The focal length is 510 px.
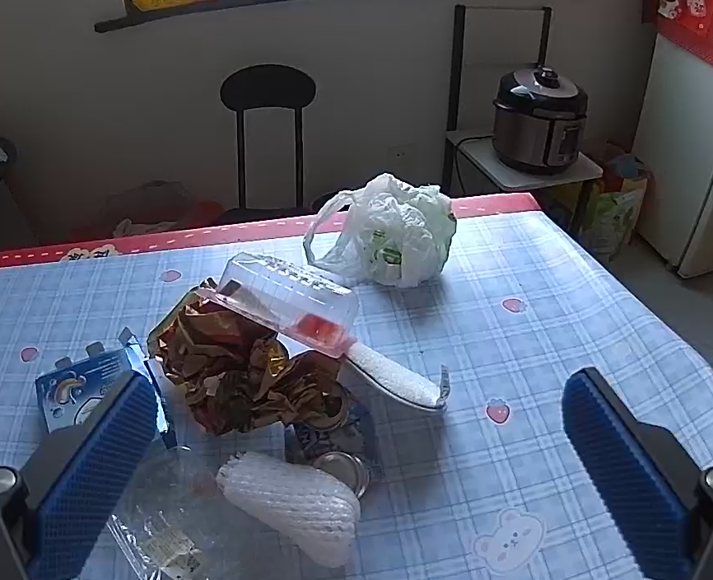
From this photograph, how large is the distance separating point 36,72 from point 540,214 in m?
1.29

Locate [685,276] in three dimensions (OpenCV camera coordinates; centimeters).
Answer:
(125.0, -2.0, 163.9)

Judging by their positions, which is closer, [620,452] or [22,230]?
[620,452]

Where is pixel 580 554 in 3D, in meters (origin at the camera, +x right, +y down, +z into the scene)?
(0.195, 0.240, 0.373)

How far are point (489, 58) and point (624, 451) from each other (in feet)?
5.44

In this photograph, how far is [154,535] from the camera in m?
0.40

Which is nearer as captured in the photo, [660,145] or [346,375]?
[346,375]

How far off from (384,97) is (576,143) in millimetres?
607

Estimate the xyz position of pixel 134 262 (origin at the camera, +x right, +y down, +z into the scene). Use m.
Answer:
(-0.318, -0.034, 0.677)

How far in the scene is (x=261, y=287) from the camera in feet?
1.42

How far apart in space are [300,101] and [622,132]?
1.41 meters

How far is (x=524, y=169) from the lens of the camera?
1.40 metres

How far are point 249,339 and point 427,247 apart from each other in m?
0.24

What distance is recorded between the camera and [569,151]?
1.33m

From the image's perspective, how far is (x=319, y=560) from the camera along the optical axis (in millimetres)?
357

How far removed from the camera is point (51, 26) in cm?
102.1

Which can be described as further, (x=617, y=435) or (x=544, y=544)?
(x=544, y=544)

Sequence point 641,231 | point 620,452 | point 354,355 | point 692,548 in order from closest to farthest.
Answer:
point 692,548 → point 620,452 → point 354,355 → point 641,231

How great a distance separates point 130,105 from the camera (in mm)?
1238

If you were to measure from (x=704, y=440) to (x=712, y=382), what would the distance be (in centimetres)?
6.8

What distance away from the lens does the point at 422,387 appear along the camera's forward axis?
46.3 cm

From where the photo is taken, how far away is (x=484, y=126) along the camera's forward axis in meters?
1.66

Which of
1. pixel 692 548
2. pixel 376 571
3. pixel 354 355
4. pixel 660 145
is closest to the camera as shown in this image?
pixel 692 548
